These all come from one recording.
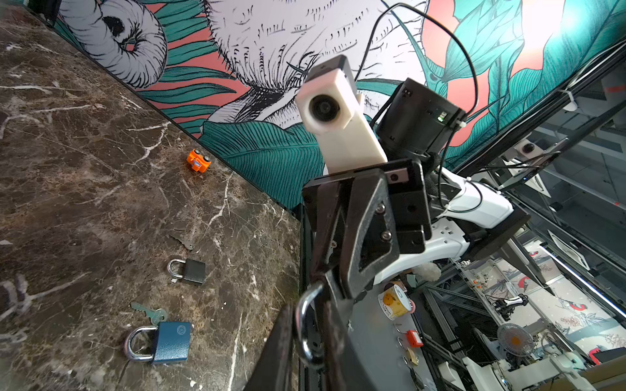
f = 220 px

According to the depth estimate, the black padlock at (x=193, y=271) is 314 millimeters from the camera.
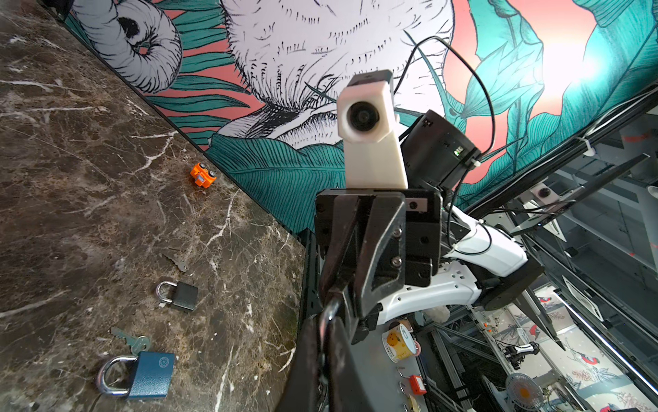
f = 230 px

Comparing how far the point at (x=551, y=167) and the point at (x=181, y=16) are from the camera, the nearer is the point at (x=181, y=16).
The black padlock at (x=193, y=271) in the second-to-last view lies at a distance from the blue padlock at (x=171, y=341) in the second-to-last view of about 86 millimeters.
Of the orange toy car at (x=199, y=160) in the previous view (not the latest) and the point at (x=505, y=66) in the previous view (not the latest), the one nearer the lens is the orange toy car at (x=199, y=160) in the previous view (not the latest).
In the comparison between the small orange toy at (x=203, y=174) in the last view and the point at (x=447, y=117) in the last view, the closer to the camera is the small orange toy at (x=203, y=174) in the last view.
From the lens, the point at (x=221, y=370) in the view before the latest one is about 273 millimeters away.
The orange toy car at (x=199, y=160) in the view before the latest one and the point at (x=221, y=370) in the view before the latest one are 346 millimeters apart.
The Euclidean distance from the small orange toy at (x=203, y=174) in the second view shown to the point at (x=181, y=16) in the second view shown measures 329 millimeters.
